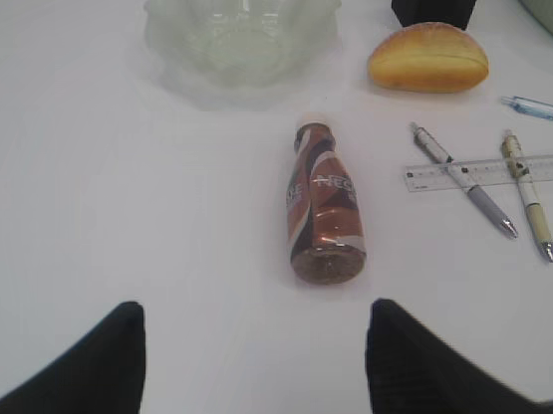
### Tell me if the fingertips are on the left or right side of the bottle at 324,222 as seen in the image.
(A) right
(B) left
(B)

### Are the parallel jaws to the right of the white cap at 311,117?
(A) Yes
(B) No
(B)

### With fingertips that can travel 55 centimetres in a straight line, would the gripper fail to reach the ruler at 548,167?
(A) No
(B) Yes
(A)

### As seen from the wrist camera, should the bread at 428,56 be pushed left or right so that it lines up with the gripper?
(A) right
(B) left
(B)

